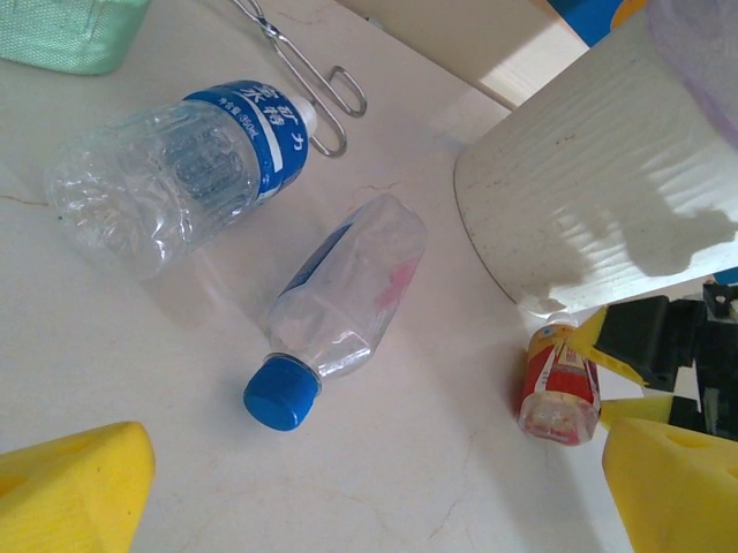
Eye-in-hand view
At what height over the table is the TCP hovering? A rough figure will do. 14 cm
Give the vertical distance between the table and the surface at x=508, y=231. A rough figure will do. 4 cm
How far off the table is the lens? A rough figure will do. 21 cm
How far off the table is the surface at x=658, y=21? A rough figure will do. 21 cm
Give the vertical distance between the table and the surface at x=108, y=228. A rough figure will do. 3 cm
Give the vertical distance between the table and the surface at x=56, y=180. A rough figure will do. 3 cm
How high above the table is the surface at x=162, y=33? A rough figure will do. 0 cm
